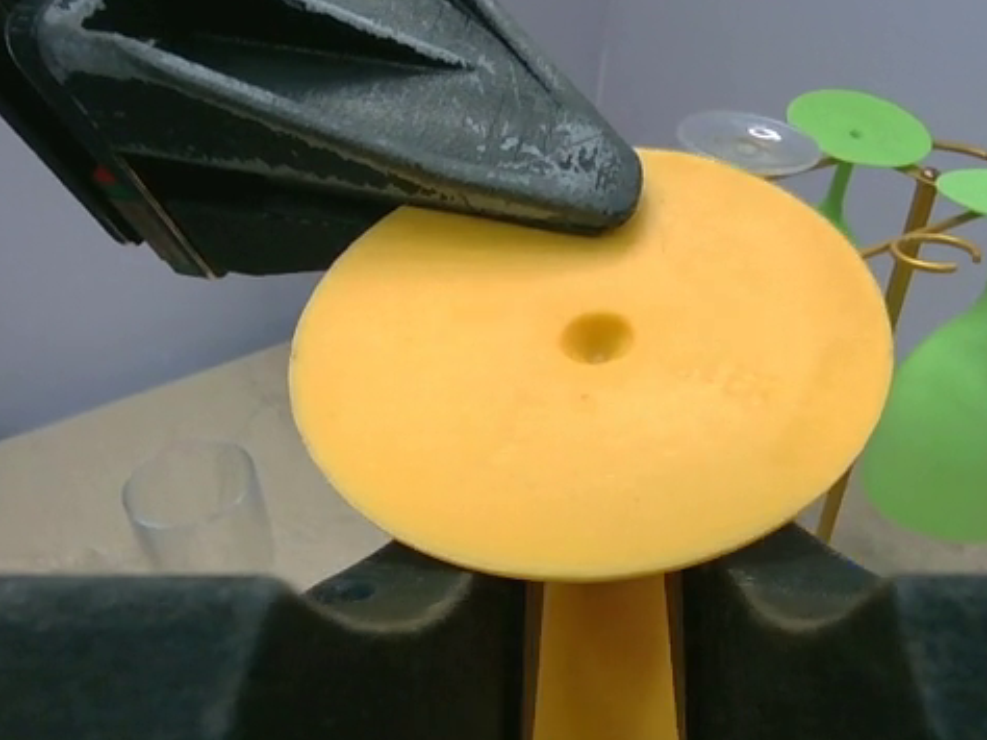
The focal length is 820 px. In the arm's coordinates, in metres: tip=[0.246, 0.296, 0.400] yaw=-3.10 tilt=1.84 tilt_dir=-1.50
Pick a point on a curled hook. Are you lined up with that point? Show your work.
Curled hook: at (923, 236)
Going straight down, the gripper lands at: (605, 433)
Error right in the image: about 0.132 m
Error up in the image: about 0.184 m
Image right, in the arm's axes = (cos(yaw), sin(yaw)) = (cos(-3.10), sin(-3.10)) = (-0.999, -0.042)
Image up, in the arm's axes = (-sin(yaw), cos(yaw)) = (0.042, -0.999)
Move = error right * image right + error up * image up = 0.132 * (-0.999, -0.042) + 0.184 * (0.042, -0.999) = (-0.124, -0.189) m
New position = tip + move = (0.246, 0.296) + (-0.124, -0.189) = (0.122, 0.107) m
Distance to move = sqrt((-0.124)^2 + (-0.189)^2) = 0.226 m
Lined up (within 0.02 m)? 0.226 >= 0.02, so no
